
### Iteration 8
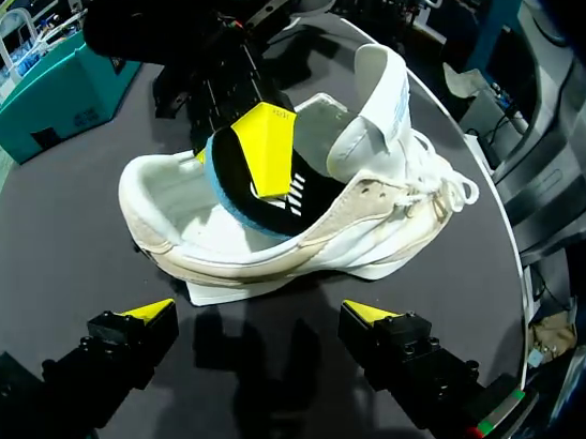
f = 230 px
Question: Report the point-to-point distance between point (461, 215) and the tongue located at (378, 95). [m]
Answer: 0.259 m

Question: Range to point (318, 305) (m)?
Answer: 0.178 m

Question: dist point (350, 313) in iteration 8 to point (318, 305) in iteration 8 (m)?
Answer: 0.089 m


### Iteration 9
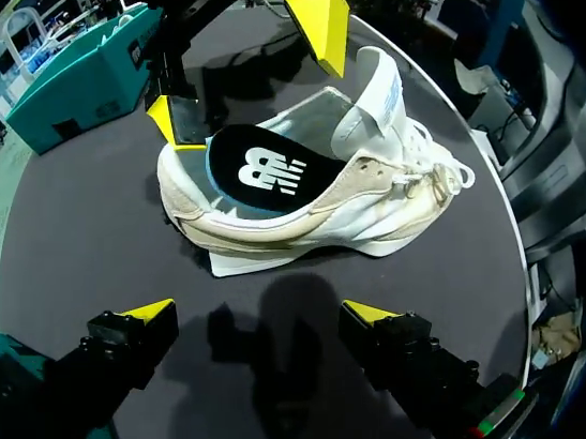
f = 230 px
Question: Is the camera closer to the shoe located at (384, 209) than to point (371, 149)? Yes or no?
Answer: no

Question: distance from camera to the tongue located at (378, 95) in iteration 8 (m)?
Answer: 0.073 m

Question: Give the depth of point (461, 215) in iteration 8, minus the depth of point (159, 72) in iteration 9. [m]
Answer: 0.141 m

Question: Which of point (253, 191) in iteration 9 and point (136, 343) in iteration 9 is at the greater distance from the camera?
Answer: point (253, 191) in iteration 9

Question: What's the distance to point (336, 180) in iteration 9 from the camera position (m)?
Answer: 0.119 m

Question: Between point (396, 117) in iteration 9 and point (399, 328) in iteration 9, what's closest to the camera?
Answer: point (399, 328) in iteration 9

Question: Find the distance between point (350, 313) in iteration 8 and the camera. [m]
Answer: 0.094 m

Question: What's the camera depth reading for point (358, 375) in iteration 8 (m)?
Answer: 0.155 m

